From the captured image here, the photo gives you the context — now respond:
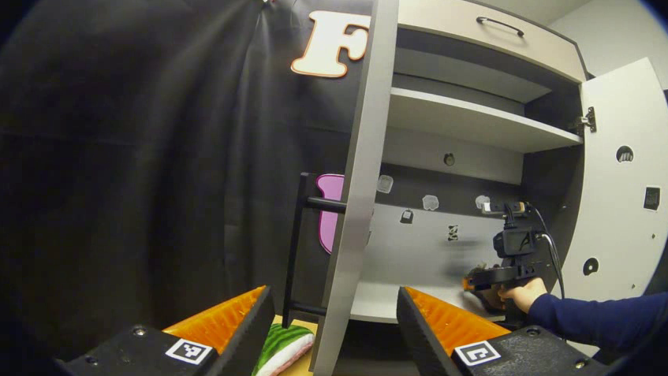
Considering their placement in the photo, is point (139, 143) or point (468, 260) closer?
point (139, 143)

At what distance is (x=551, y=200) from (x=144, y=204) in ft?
3.383

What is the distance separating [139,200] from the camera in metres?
0.477

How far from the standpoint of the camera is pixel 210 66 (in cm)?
61.4

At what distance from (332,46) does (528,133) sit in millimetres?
680

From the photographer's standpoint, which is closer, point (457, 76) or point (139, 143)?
point (139, 143)

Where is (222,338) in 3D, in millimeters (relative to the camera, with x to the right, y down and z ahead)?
(-51, 78, 87)

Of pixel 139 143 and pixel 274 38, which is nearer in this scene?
pixel 139 143

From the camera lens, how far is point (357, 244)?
152mm

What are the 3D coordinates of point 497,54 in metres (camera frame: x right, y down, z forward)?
(0.371, -0.340, 0.406)

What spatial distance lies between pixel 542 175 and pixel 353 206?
2.253 feet

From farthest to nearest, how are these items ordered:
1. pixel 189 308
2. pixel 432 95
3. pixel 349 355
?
pixel 189 308 → pixel 349 355 → pixel 432 95

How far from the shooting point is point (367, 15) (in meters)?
0.716

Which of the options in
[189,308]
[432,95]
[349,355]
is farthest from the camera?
[189,308]

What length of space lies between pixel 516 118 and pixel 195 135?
2.655 ft

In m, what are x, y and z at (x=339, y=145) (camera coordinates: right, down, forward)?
(0.017, -0.149, 0.767)

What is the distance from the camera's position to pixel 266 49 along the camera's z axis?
0.757 meters

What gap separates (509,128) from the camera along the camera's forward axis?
1.473 feet

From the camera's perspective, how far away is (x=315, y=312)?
206 millimetres

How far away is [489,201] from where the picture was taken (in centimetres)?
64.5

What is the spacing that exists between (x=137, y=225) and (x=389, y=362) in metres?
0.746

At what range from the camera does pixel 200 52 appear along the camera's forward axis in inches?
21.66

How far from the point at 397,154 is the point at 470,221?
12.30 inches
